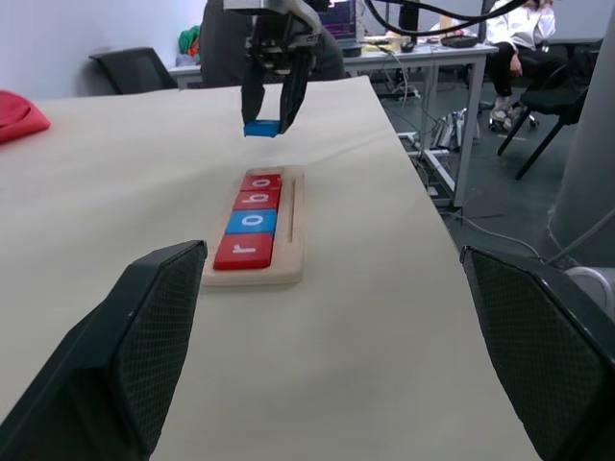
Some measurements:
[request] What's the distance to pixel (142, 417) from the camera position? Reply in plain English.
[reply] Around 6.4 cm.
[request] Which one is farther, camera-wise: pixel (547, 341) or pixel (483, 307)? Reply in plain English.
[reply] pixel (483, 307)
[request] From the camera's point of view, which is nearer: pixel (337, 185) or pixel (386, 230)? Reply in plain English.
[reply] Pixel (386, 230) is the nearer one.
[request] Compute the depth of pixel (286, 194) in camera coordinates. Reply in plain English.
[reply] It's roughly 28.6 cm from the lens.
